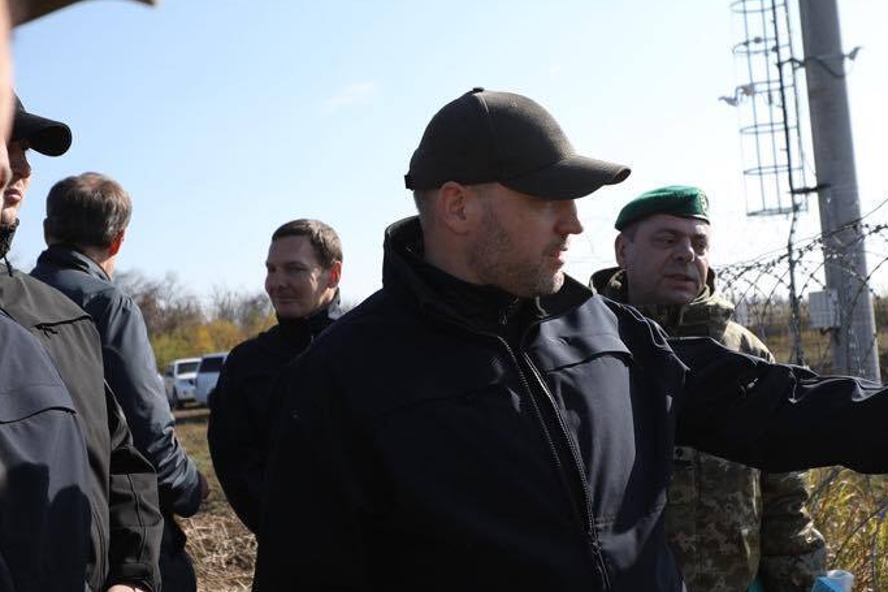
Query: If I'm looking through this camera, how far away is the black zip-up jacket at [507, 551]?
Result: About 77.5 inches
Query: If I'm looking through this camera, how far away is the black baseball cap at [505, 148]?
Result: About 85.1 inches
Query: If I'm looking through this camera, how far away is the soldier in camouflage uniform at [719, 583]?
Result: About 107.8 inches
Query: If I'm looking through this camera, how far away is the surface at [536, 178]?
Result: About 84.6 inches
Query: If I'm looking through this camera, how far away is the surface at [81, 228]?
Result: About 133.0 inches
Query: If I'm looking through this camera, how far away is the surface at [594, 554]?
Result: About 79.0 inches
